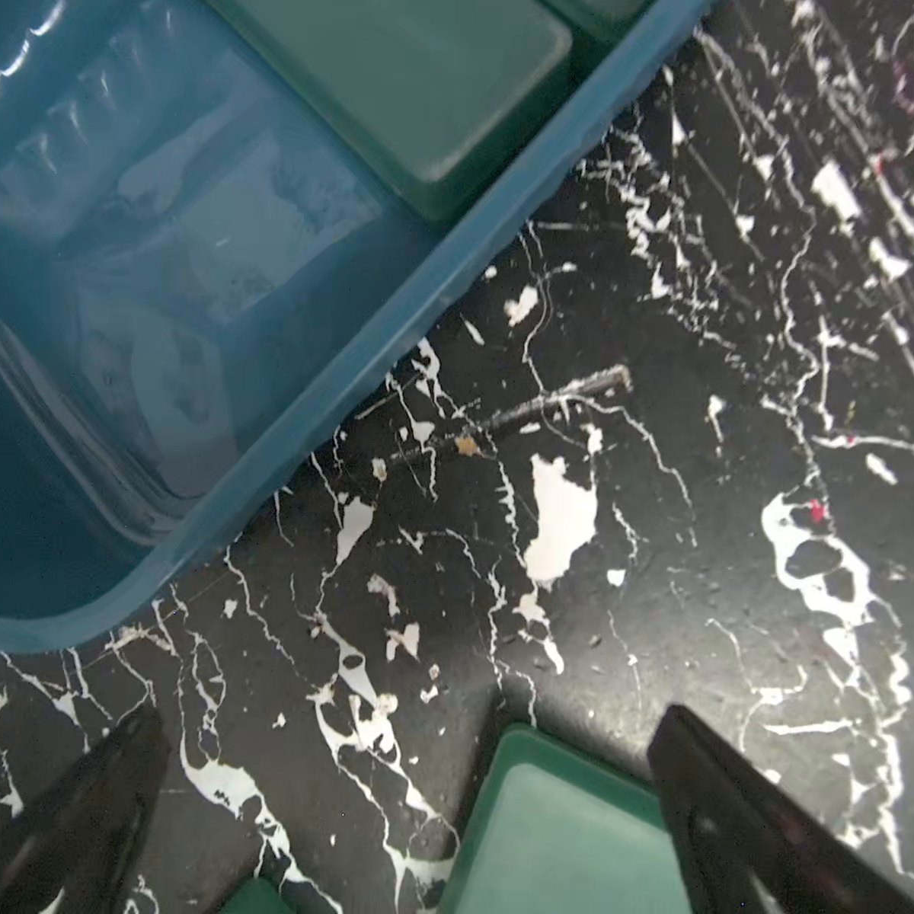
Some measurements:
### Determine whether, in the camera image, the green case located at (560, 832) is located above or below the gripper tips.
Below

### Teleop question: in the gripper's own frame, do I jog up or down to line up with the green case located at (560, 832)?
Down

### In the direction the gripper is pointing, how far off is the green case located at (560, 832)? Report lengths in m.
Around 0.02 meters

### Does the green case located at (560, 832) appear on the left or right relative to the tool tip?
Right

